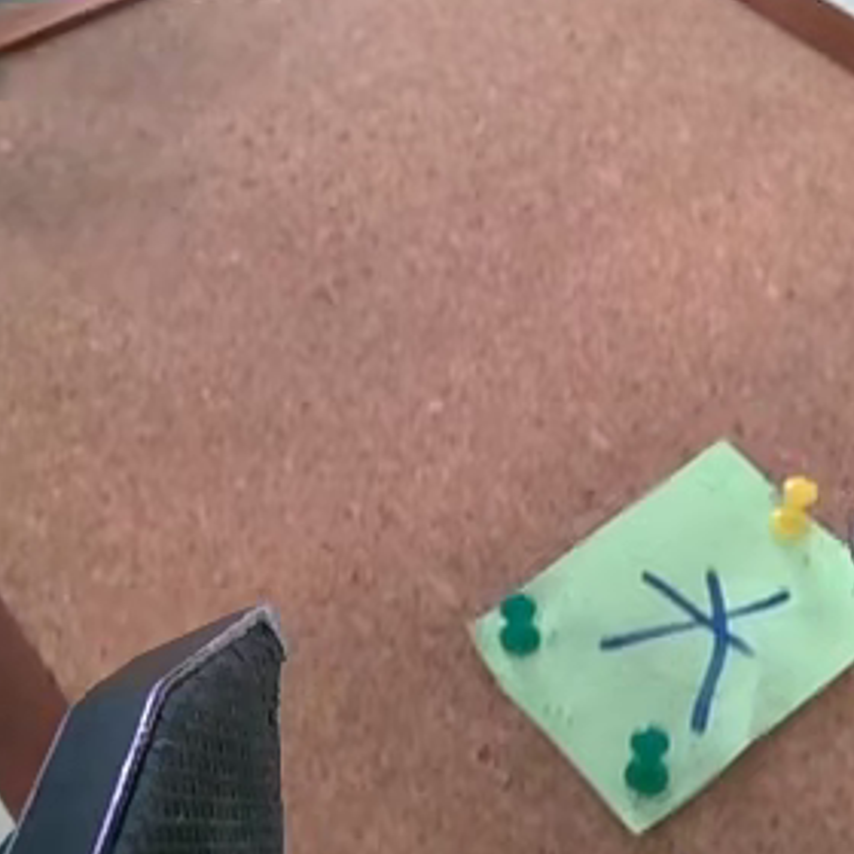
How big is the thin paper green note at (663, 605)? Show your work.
Physical size ≈ 5.3 cm
Edges: (601, 530), (767, 729)
Apparent size = sqrt((767 - 601)^2 + (729 - 530)^2) = 259 px
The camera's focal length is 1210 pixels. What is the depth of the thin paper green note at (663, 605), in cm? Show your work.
Depth = focal length * physical size / apparent size = 1210 * 5.3 / 259 = 24.8 cm
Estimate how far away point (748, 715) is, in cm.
23.0
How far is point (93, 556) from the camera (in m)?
0.243
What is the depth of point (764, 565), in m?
0.250
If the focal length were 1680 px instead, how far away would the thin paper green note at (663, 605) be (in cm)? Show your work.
Depth = focal length * physical size / apparent size = 1680 * 5.3 / 259 = 34.4 cm
